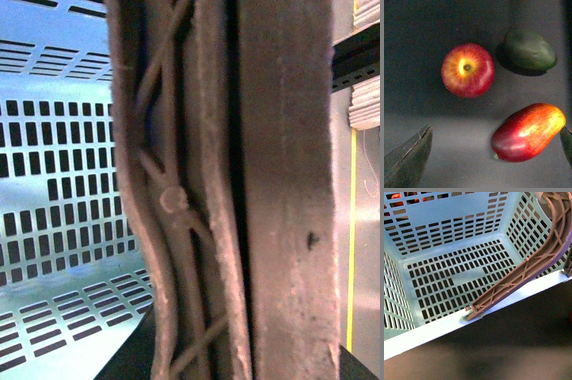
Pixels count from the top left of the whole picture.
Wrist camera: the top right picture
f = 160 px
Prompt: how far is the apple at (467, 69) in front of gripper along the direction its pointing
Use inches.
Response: Approx. 4.5 inches.

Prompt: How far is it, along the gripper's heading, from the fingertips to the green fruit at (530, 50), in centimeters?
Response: 16.4 centimeters in the pointing direction.

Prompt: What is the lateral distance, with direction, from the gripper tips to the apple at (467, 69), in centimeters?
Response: Approximately 2.8 centimeters left.

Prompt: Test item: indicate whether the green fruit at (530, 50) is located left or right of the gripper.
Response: Going by the photo, right.

